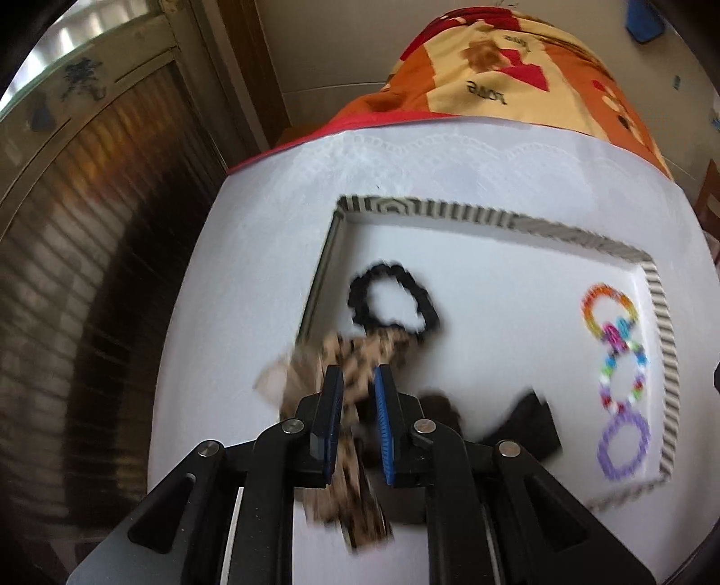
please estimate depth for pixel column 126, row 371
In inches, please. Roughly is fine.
10 inches
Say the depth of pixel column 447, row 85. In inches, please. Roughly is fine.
9 inches
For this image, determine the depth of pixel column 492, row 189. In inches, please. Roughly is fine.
9 inches
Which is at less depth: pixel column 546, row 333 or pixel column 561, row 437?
Pixel column 561, row 437
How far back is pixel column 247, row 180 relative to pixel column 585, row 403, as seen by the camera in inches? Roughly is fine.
5 inches
